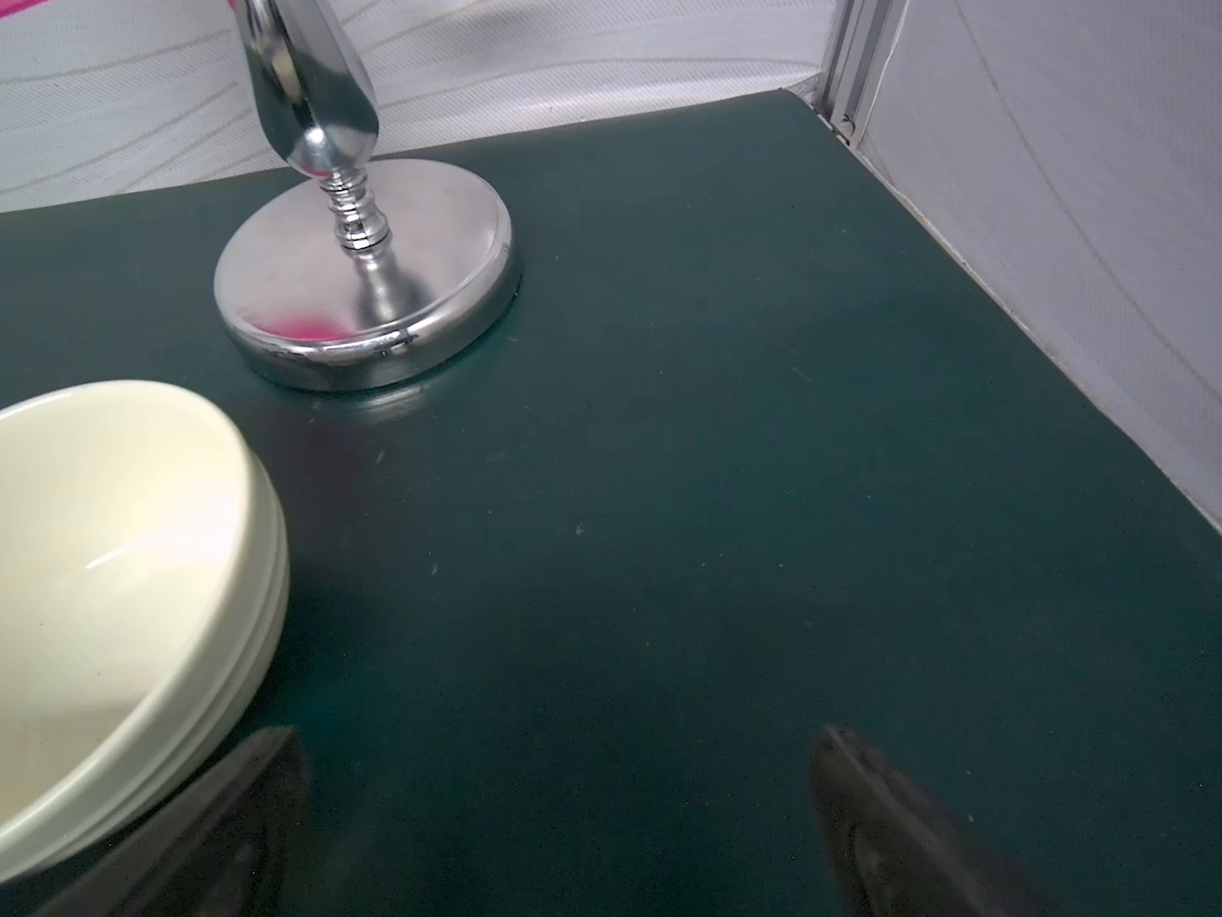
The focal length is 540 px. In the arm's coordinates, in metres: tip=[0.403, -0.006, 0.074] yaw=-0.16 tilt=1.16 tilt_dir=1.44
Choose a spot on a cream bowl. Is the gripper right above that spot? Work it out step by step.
Cream bowl: pixel (14, 638)
Spot straight below the gripper: (554, 823)
Offset right in the image ~ -0.155 m
Offset up in the image ~ 0.040 m
Image right, in the arm's axes = (cos(yaw), sin(yaw)) = (cos(-0.16), sin(-0.16)) = (0.987, -0.159)
Image up, in the arm's axes = (-sin(yaw), cos(yaw)) = (0.159, 0.987)
Move = offset right * image right + offset up * image up = -0.155 * (0.987, -0.159) + 0.040 * (0.159, 0.987) = (-0.147, 0.064) m
Target = tip + move = (0.403, -0.006) + (-0.147, 0.064) = (0.256, 0.058) m
Distance to move = sqrt((-0.147)**2 + 0.064**2) = 0.160 m
Lined up (within 0.02 m)? 0.160 >= 0.02, so no
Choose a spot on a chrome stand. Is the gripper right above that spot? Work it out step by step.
Chrome stand: pixel (370, 274)
Spot straight below the gripper: (554, 823)
Offset right in the image ~ -0.085 m
Offset up in the image ~ 0.210 m
Image right, in the arm's axes = (cos(yaw), sin(yaw)) = (cos(-0.16), sin(-0.16)) = (0.987, -0.159)
Image up, in the arm's axes = (-sin(yaw), cos(yaw)) = (0.159, 0.987)
Move = offset right * image right + offset up * image up = -0.085 * (0.987, -0.159) + 0.210 * (0.159, 0.987) = (-0.051, 0.221) m
Target = tip + move = (0.403, -0.006) + (-0.051, 0.221) = (0.352, 0.215) m
Distance to move = sqrt((-0.051)**2 + 0.221**2) = 0.227 m
Lined up (within 0.02 m)? 0.227 >= 0.02, so no
